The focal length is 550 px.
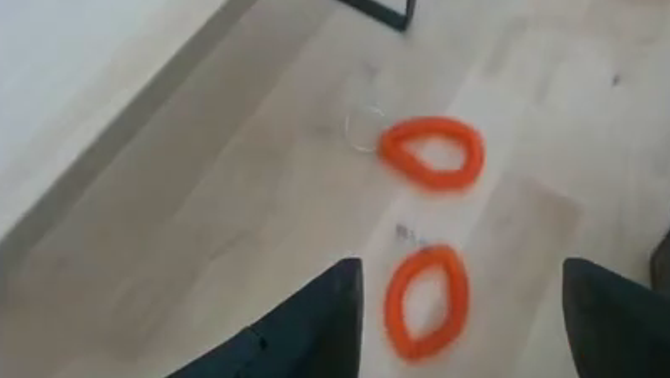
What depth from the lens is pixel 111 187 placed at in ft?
0.987

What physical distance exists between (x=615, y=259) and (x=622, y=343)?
0.226m

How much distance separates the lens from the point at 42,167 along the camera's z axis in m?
0.141

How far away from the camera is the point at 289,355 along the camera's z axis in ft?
0.225

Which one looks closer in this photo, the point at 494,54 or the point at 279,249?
the point at 279,249

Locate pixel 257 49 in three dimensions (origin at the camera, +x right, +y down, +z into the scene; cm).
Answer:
(-4.5, -8.3, 33.2)

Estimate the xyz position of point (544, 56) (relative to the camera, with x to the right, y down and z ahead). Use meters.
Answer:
(0.131, -0.083, 0.325)

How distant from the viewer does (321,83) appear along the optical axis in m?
0.322

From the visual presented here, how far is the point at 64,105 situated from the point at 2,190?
0.083 feet

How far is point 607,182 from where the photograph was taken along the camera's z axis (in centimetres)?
29.2

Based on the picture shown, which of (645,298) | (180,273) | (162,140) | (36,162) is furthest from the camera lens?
(162,140)

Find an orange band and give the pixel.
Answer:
(427, 299)

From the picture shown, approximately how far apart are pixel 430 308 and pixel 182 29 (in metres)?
0.179

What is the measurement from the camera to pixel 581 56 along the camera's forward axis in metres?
0.324

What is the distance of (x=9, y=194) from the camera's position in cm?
13.8

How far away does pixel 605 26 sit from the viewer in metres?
0.332

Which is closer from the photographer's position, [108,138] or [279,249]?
[108,138]

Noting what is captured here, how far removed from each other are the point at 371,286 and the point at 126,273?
12.1 centimetres
